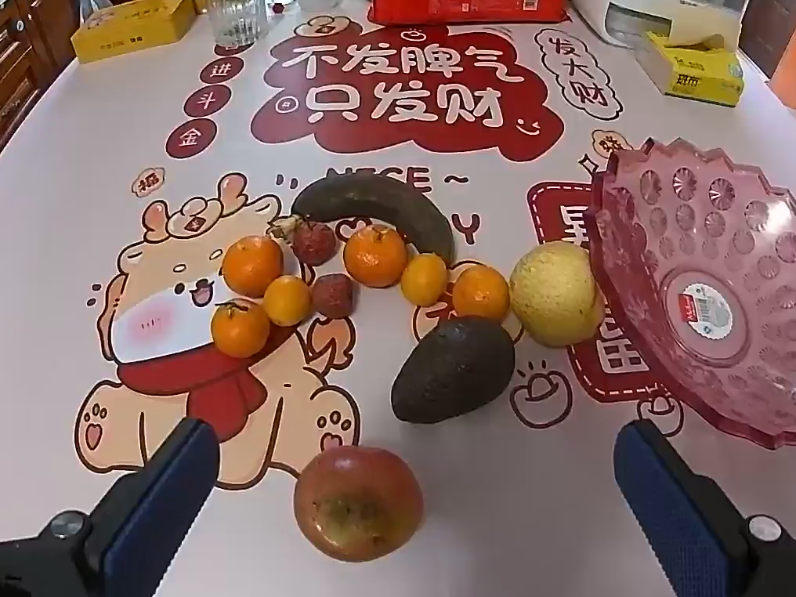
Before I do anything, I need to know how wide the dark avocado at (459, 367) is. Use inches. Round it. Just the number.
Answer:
2
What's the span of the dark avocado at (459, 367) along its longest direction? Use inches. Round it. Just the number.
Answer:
3
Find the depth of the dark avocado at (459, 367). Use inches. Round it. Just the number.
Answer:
11
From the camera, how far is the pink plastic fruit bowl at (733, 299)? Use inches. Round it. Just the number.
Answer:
14
